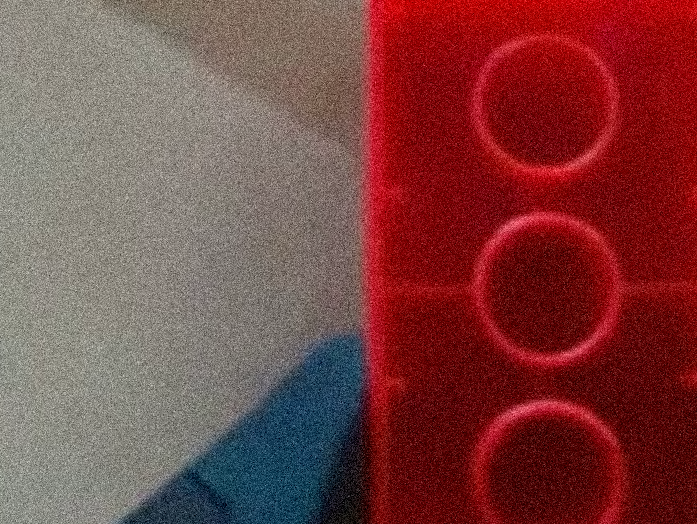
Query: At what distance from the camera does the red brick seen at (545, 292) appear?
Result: around 3.4 inches
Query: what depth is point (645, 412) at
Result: around 3.4 inches
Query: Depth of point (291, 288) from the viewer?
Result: around 4.4 inches
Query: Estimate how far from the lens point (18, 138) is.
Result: around 4.5 inches
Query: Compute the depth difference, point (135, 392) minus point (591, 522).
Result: around 1.1 inches
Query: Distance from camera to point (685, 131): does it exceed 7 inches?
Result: no
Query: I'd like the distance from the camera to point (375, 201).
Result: around 3.4 inches
